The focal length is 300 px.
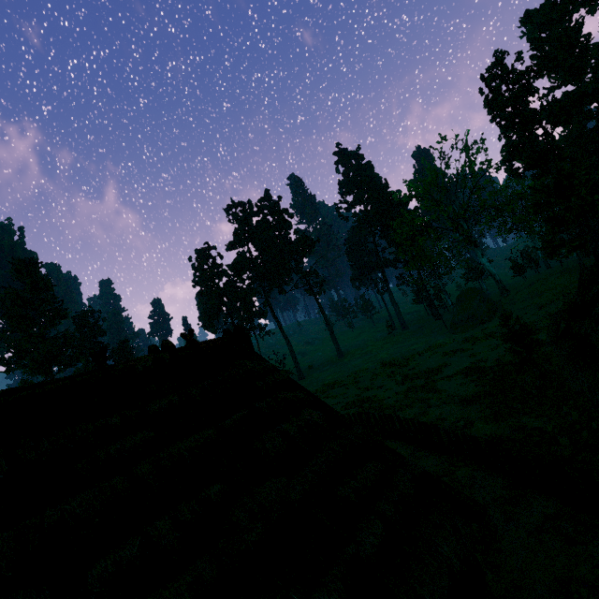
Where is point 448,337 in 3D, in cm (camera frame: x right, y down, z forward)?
(1916, 486, 3844)

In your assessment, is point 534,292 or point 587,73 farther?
point 587,73

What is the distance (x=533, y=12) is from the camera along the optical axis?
164 feet

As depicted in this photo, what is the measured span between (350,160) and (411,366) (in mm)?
55532

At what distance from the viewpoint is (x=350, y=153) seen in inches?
2549

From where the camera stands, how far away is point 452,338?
3672cm

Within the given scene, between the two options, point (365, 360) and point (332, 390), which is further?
point (365, 360)

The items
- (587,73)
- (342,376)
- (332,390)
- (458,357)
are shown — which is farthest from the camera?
(587,73)

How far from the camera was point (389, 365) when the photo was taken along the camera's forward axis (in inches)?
1330

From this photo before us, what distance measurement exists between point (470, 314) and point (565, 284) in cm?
1000

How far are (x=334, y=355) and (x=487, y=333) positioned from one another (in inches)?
1331

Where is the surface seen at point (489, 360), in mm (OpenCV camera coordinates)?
(13722, 4417, 21578)

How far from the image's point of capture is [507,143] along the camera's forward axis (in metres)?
33.0

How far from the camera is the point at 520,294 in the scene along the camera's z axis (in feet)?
121

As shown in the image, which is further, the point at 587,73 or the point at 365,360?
the point at 587,73

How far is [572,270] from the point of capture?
3331 cm

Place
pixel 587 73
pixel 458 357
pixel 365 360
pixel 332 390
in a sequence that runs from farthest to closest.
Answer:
1. pixel 587 73
2. pixel 365 360
3. pixel 332 390
4. pixel 458 357

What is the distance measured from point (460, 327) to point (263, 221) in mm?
41449

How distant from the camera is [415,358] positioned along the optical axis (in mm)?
32500

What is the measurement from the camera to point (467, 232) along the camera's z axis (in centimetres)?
3950

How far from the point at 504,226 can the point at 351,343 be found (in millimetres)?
37387

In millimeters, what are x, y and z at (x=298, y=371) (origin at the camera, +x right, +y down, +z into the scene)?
(-248, 12648, 52906)

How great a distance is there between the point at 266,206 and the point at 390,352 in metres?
39.2
